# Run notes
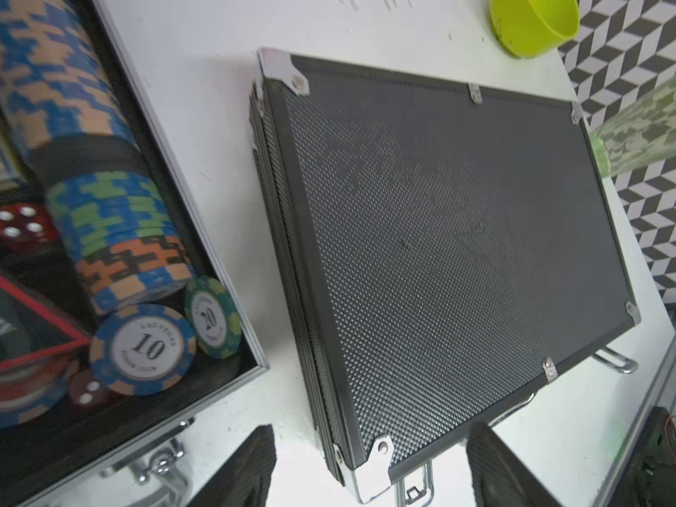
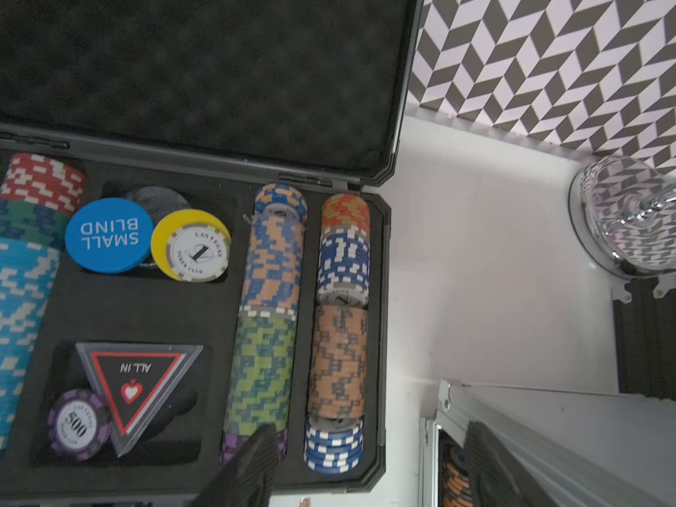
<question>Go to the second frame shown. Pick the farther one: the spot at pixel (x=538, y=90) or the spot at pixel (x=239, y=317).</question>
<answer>spot at pixel (x=538, y=90)</answer>
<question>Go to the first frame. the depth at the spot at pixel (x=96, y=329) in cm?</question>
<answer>12.4</answer>
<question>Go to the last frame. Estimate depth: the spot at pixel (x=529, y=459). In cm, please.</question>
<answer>13.5</answer>
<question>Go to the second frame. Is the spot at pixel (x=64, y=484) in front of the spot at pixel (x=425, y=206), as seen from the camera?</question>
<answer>Yep</answer>
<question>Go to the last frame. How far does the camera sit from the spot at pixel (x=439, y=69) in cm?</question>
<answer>30.9</answer>
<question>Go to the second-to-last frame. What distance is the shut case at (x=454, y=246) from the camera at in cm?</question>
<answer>17.1</answer>
